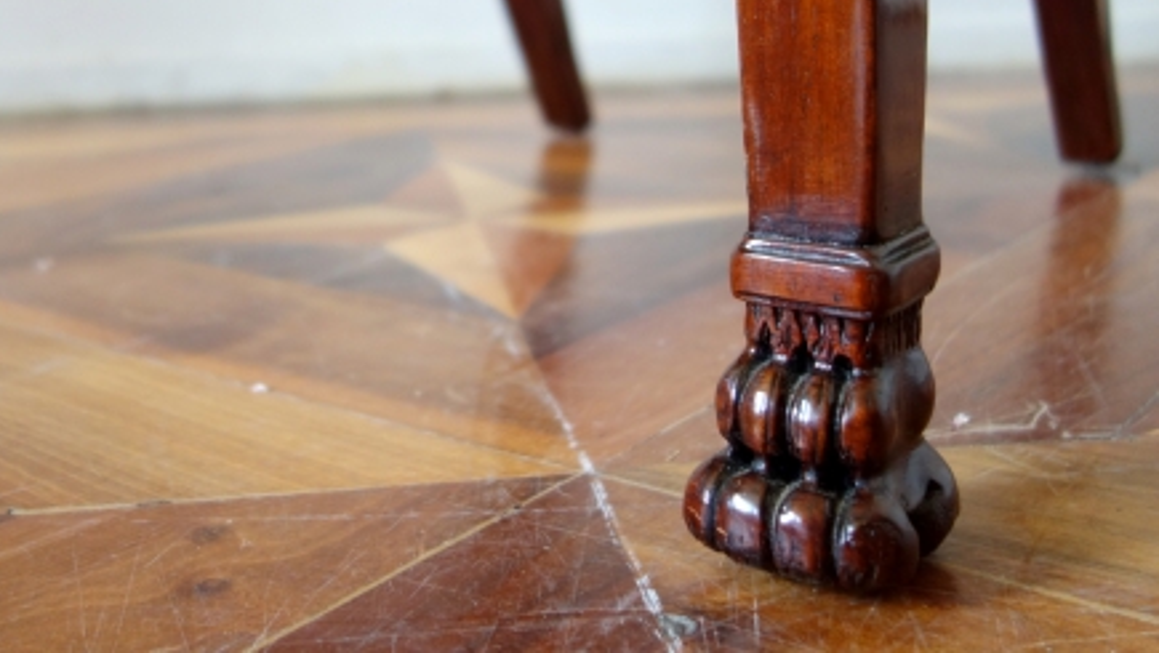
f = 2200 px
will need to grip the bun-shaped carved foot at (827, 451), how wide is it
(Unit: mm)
Somewhere near 62 millimeters.
